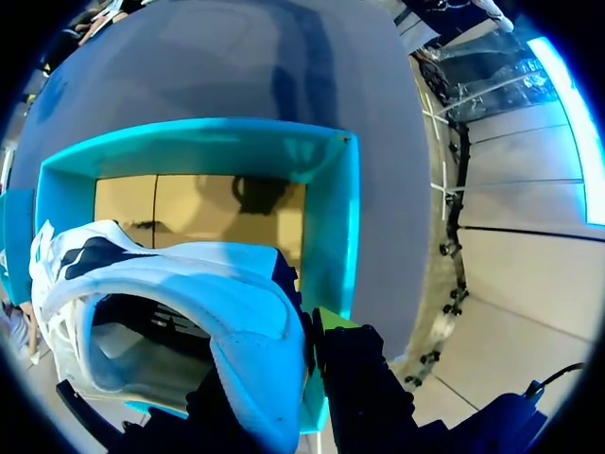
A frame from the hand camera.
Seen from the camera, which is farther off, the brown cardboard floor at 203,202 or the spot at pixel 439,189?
spot at pixel 439,189

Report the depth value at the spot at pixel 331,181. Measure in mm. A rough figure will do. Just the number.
165

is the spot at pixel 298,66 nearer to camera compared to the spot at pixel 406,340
yes

